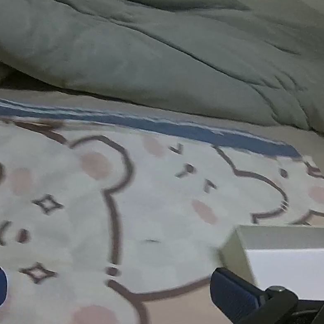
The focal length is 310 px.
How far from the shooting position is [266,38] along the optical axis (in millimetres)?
962

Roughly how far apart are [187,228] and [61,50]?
1.366 ft

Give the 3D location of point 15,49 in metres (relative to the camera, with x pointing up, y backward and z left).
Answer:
(0.222, -0.509, 0.265)

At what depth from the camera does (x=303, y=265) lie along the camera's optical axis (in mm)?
418

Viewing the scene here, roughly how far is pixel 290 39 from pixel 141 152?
0.857 meters

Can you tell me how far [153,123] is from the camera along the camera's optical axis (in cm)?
57.6

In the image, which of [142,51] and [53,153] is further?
[142,51]

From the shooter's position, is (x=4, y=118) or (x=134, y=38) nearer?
(x=4, y=118)

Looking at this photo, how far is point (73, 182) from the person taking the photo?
39.4 cm

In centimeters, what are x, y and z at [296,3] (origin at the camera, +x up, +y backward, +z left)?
(71.6, -116.4, -62.6)

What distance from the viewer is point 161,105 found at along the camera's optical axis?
680mm

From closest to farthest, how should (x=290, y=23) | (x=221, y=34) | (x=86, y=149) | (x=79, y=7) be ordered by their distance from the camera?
(x=86, y=149) → (x=79, y=7) → (x=221, y=34) → (x=290, y=23)

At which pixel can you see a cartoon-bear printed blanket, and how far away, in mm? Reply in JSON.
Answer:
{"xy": [109, 186], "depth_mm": 410}

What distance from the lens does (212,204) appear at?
0.459 m

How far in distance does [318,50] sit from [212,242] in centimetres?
103.6

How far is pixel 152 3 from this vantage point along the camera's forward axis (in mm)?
852

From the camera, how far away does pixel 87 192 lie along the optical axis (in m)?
0.392

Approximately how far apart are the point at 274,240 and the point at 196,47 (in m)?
0.492
